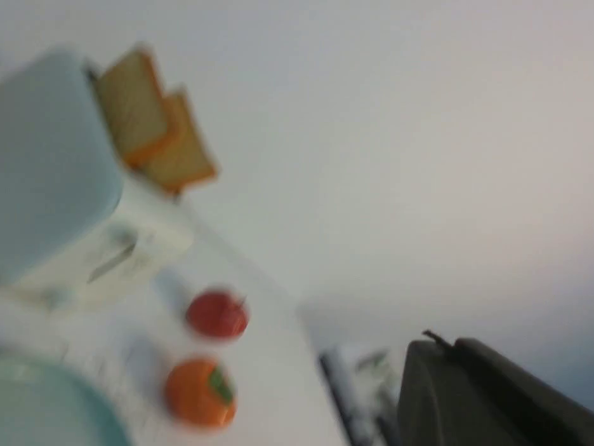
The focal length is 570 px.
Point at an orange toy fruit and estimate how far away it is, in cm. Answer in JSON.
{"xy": [199, 392], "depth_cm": 57.9}
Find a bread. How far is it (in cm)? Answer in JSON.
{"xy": [129, 87], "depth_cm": 48.5}
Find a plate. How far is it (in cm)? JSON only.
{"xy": [27, 410], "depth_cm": 43.5}
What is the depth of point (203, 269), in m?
0.929
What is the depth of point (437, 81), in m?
0.884
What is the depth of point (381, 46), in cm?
83.0
